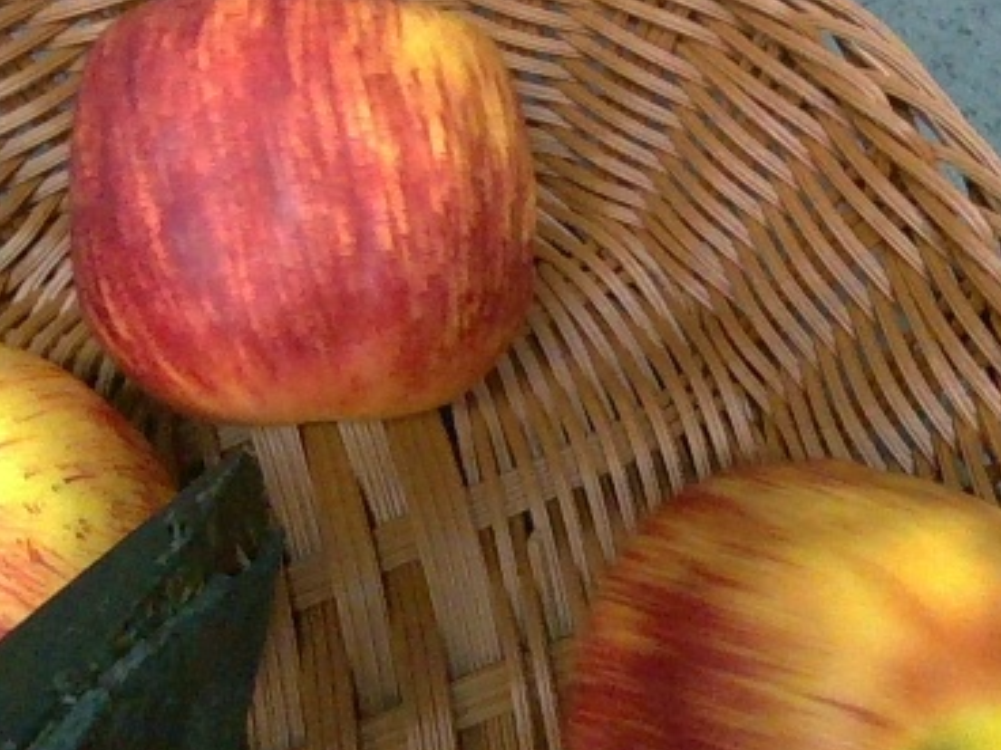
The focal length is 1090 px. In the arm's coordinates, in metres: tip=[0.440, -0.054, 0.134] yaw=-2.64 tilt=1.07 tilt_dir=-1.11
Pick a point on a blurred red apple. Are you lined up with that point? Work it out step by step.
Blurred red apple: at (860, 688)
Where the gripper would land, going straight down: (640, 578)
Offset right in the image: about 0.022 m
Offset up in the image: about -0.014 m
Image right, in the arm's axes = (cos(yaw), sin(yaw)) = (cos(-2.64), sin(-2.64)) = (-0.877, -0.481)
Image up, in the arm's axes = (-sin(yaw), cos(yaw)) = (0.481, -0.877)
Move = offset right * image right + offset up * image up = 0.022 * (-0.877, -0.481) + (-0.014) * (0.481, -0.877) = (-0.026, 0.002) m
Target = tip + move = (0.440, -0.054) + (-0.026, 0.002) = (0.414, -0.052) m
Distance to move = sqrt((-0.026)^2 + 0.002^2) = 0.026 m
Lined up (within 0.02 m)? 0.026 >= 0.02, so no
